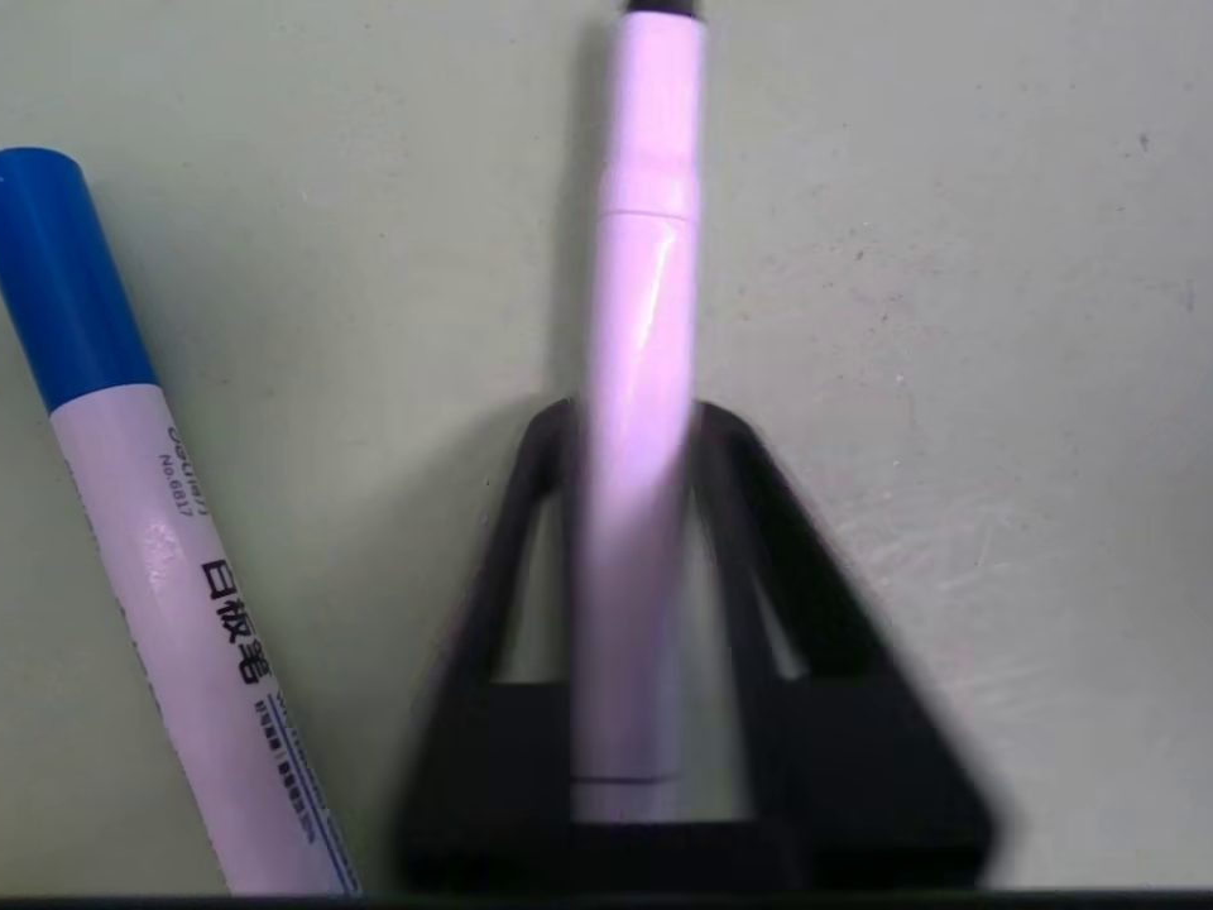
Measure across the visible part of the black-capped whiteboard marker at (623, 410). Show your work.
Real span ≈ 1.6 cm
Opposite edges: (582, 409), (691, 414)
Span in the image = √((691 - 582)² + (414 - 409)²) = 109 px
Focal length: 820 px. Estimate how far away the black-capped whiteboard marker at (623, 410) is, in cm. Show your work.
Distance = focal length · real span / span in the image = 820 · 1.6 / 109 = 12.0 cm
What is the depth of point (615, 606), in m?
0.114
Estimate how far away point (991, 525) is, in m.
0.135
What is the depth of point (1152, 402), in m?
0.136
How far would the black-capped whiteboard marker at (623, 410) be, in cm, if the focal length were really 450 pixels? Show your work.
Distance = focal length · real span / span in the image = 450 · 1.6 / 109 = 6.6 cm
